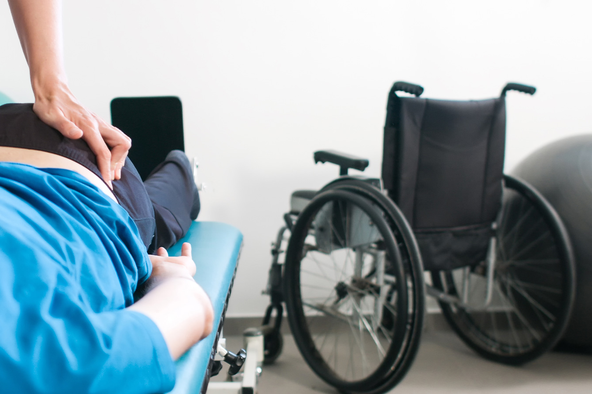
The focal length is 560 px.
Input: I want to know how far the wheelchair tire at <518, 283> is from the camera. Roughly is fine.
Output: 1.8 m
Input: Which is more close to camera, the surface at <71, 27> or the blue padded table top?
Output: the blue padded table top
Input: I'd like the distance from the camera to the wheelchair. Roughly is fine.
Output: 1.7 m
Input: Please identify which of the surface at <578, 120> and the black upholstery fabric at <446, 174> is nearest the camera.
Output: the black upholstery fabric at <446, 174>
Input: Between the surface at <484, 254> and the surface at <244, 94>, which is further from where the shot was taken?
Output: the surface at <244, 94>
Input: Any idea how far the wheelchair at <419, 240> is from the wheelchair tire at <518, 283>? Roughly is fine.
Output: 0.4 m
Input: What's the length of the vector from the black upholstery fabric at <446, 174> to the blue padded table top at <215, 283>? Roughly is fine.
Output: 0.9 m
